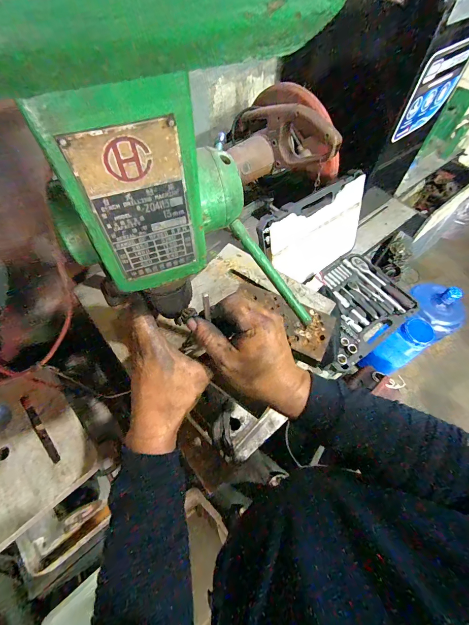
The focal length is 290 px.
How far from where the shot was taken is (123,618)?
624mm

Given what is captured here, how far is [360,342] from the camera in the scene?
83.4cm

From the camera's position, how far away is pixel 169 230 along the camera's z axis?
21.2 centimetres

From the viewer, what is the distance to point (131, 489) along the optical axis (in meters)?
0.758

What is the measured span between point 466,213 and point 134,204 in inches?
92.80

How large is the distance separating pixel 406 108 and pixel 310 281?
52.1cm

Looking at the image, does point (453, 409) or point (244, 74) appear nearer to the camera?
point (244, 74)

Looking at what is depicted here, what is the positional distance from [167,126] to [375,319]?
0.880 m

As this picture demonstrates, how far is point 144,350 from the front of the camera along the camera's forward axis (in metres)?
0.302

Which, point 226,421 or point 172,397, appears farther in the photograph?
point 226,421

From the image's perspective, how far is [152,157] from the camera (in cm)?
16.5

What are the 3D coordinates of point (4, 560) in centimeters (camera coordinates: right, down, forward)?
(-66.6, 71.9, 83.9)

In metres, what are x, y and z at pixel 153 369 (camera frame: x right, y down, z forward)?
(-0.084, 0.059, 0.301)

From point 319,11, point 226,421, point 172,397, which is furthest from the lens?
point 226,421

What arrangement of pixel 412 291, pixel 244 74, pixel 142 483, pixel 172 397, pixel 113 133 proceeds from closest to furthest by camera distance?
pixel 113 133
pixel 172 397
pixel 142 483
pixel 244 74
pixel 412 291

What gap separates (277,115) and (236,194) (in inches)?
26.76

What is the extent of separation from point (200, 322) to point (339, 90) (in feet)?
3.472

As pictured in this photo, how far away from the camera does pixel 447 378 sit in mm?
1502

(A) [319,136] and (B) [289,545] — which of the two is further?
(A) [319,136]

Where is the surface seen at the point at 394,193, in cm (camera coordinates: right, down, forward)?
(66.2, -49.4, 119.6)

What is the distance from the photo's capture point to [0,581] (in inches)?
32.26

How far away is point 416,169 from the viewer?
1242 mm

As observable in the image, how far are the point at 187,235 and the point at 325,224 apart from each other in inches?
29.18
